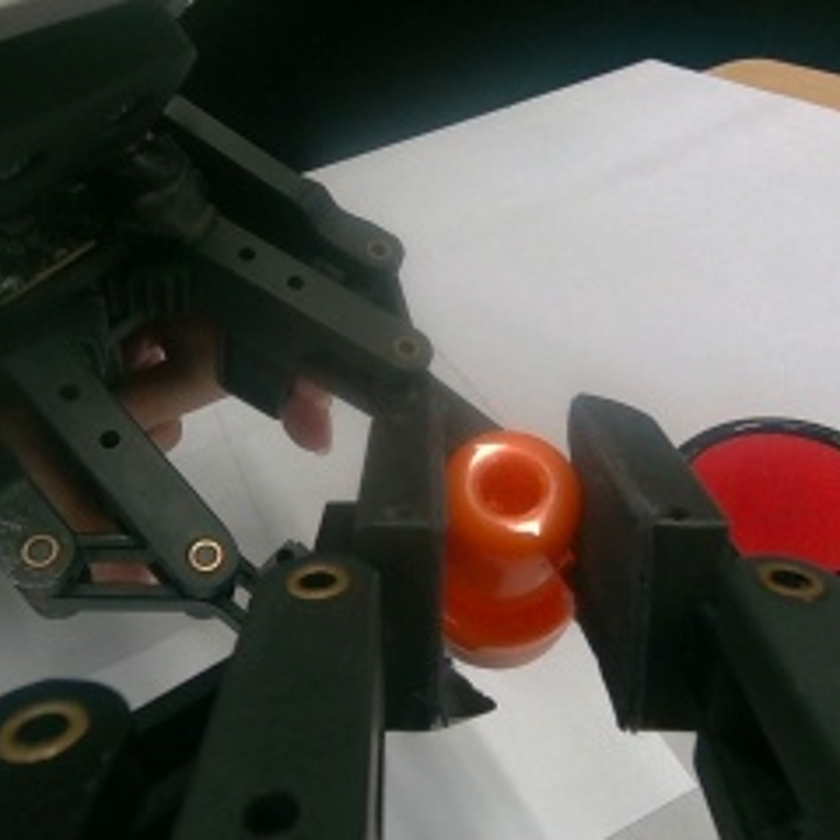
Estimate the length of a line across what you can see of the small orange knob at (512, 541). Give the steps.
True size ≈ 2.9 cm
Edge pixels: (508, 663), (516, 433)
Apparent size = √((516 - 508)² + (663 - 433)²) = 230 px
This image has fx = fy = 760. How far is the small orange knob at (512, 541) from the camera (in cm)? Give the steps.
Distance from the camera = focal length × true size / apparent size = 760 × 2.9 / 230 = 9.6 cm
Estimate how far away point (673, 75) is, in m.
0.528
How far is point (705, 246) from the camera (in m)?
0.350
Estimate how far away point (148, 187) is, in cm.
12.4
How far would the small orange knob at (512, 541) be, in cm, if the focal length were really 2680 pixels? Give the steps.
Distance from the camera = focal length × true size / apparent size = 2680 × 2.9 / 230 = 33.8 cm
